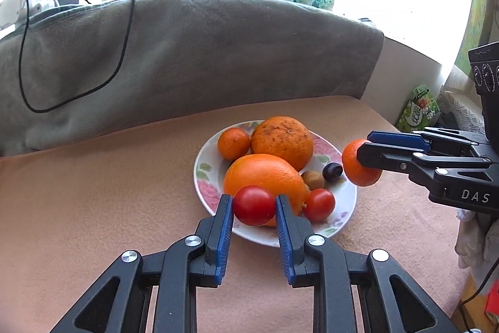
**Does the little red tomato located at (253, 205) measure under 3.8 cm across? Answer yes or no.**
Yes

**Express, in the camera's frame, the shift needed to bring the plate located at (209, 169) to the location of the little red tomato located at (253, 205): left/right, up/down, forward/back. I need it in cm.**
4.8 to the right, 0.6 down and 11.4 back

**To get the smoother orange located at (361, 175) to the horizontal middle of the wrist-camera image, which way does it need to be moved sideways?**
left

